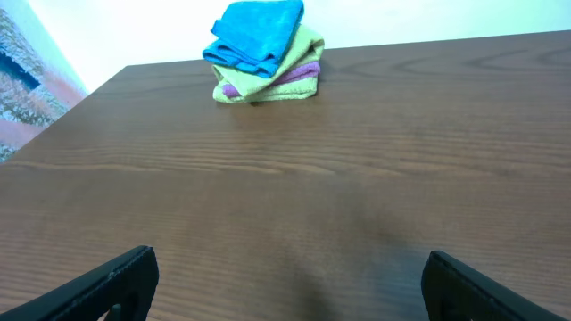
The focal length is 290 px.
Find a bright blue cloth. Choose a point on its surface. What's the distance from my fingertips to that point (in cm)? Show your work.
Where the fingertips would meet: at (285, 263), depth ≈ 9.5 cm
Bright blue cloth: at (254, 29), depth ≈ 42.9 cm
Forward = object depth − fingertip depth = 42.9 − 9.5 = 33.4 cm
Right of the fingertips ≈ -4.9 cm
Down from the fingertips ≈ -22.9 cm
Straight-line distance = √(forward² + right² + down²) = √(33.4² + (-4.9)² + (-22.9)²) = 40.8 cm
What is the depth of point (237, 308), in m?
0.230
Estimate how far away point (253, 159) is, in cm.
36.1
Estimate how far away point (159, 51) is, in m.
0.671
